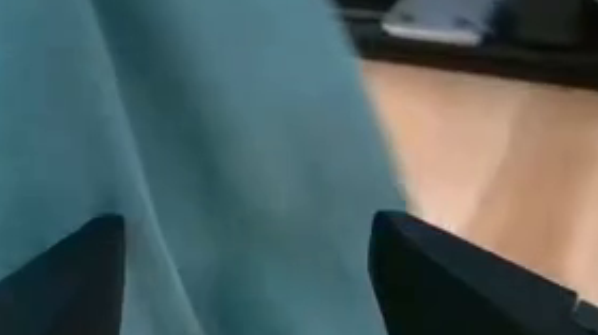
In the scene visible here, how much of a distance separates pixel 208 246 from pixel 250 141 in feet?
0.07

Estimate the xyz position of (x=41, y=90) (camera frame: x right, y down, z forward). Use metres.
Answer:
(-0.038, -0.011, 0.099)

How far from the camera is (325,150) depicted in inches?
5.43

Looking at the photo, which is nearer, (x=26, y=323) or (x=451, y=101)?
(x=26, y=323)

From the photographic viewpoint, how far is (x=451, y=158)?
332 millimetres

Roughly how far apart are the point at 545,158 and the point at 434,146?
4.7 cm

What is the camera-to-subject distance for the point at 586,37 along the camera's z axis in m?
0.35

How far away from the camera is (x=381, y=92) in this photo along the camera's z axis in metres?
0.38

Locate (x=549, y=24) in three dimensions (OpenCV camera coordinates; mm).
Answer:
(119, -69, 351)

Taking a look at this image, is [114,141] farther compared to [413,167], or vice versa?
[413,167]

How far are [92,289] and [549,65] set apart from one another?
12.54 inches

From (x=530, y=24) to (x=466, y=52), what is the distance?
1.33 inches

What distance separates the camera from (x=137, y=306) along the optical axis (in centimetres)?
11.5

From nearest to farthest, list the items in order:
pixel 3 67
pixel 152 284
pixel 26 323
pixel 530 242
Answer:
pixel 26 323 < pixel 3 67 < pixel 152 284 < pixel 530 242

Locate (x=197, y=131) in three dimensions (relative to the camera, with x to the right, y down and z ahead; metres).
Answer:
(-0.018, -0.007, 0.123)

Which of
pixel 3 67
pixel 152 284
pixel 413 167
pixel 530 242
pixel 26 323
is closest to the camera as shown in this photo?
pixel 26 323

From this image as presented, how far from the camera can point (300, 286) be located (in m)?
0.14

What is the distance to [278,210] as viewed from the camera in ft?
0.45

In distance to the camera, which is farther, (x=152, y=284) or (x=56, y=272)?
(x=152, y=284)

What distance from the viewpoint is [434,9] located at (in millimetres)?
394

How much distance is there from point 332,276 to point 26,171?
0.07 metres

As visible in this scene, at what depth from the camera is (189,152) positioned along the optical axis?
12.3cm

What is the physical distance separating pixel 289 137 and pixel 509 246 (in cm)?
18.0
